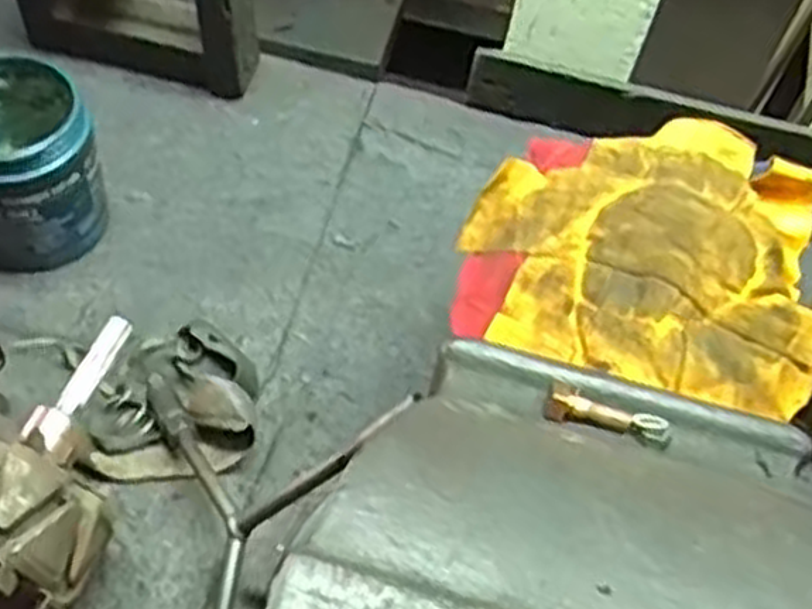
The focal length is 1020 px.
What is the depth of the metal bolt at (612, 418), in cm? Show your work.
Edge pixels: (545, 398), (670, 435)
True size: about 5.0 cm
Apparent size = sqrt((670 - 545)^2 + (435 - 398)^2) = 130 px
Distance from the camera = focal length * true size / apparent size = 1020 * 5.0 / 130 = 39.2 cm
